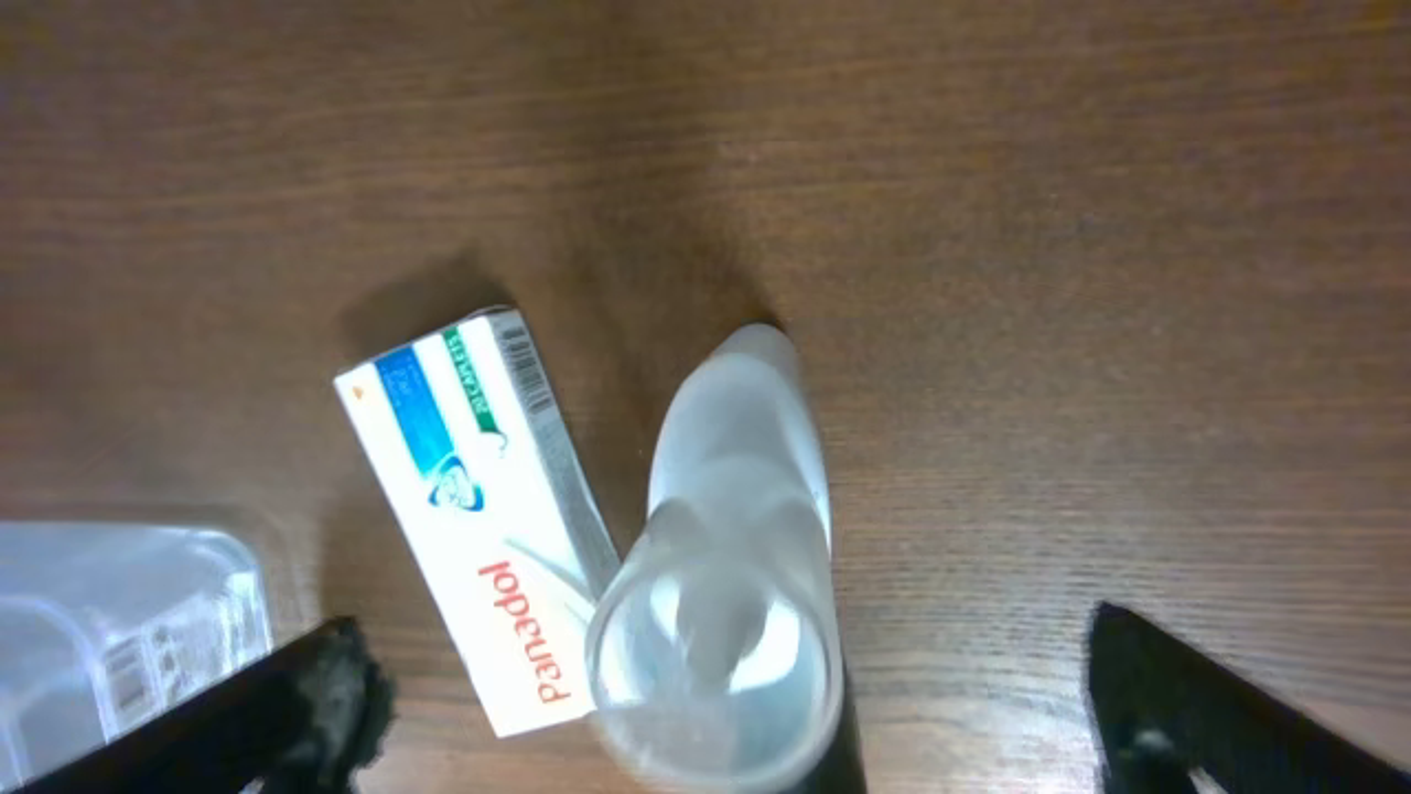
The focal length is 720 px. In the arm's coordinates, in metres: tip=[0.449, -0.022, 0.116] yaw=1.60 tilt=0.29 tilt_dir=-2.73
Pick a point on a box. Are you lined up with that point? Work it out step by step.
Box: at (448, 400)
Spot straight below the gripper: (747, 445)
Gap right in the picture: about -0.083 m
Gap up in the picture: about 0.016 m
Picture right, in the arm's axes = (cos(yaw), sin(yaw)) = (cos(1.60), sin(1.60)) = (-0.029, 1.000)
Picture up, in the arm's axes = (-sin(yaw), cos(yaw)) = (-1.000, -0.029)
Move = gap right * picture right + gap up * picture up = -0.083 * (-0.029, 1.000) + 0.016 * (-1.000, -0.029) = (-0.014, -0.083) m
Target = tip + move = (0.449, -0.022) + (-0.014, -0.083) = (0.435, -0.105) m
Length of the move = sqrt((-0.014)^2 + (-0.083)^2) = 0.084 m
Lined up (within 0.02 m)? 0.084 >= 0.02, so no
